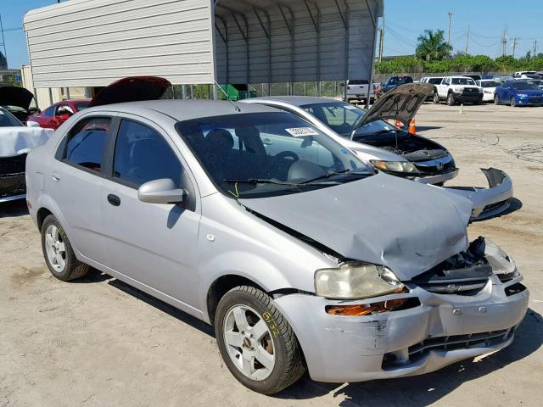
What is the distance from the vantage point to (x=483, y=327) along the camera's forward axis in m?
2.94

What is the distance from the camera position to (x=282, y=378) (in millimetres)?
2859

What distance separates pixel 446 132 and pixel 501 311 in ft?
47.7

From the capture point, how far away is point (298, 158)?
3861mm

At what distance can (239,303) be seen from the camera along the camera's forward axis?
3.00m

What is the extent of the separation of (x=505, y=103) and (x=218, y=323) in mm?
30281

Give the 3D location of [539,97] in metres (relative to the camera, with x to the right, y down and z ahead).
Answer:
(14.55, -5.79, 27.36)

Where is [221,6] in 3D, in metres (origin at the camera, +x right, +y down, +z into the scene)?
(-1.61, -6.38, 16.28)

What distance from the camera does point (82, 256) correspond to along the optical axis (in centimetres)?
444

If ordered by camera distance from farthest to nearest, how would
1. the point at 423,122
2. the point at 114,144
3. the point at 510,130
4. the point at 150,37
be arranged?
the point at 423,122 > the point at 510,130 > the point at 150,37 > the point at 114,144

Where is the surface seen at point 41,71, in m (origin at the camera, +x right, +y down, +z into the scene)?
(-8.75, -5.03, 19.20)

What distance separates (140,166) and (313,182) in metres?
1.30

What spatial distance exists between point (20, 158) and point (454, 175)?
21.4 feet

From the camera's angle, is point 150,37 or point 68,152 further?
point 150,37

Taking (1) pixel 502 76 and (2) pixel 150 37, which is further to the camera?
(1) pixel 502 76

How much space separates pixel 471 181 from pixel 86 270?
6753 mm

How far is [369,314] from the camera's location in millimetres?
2611

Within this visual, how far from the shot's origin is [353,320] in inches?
102

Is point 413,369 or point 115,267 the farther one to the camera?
point 115,267

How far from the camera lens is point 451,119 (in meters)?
21.7

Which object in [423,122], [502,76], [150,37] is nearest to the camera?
[150,37]

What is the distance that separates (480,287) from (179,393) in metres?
1.94

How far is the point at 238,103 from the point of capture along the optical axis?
4.56 m
